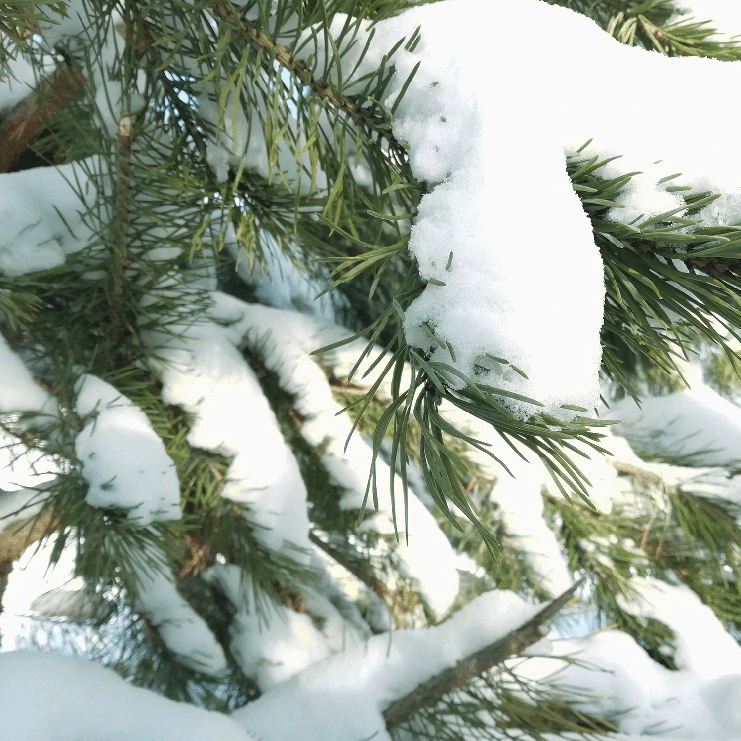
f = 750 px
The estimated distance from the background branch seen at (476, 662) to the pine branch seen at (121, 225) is 34.5 cm.
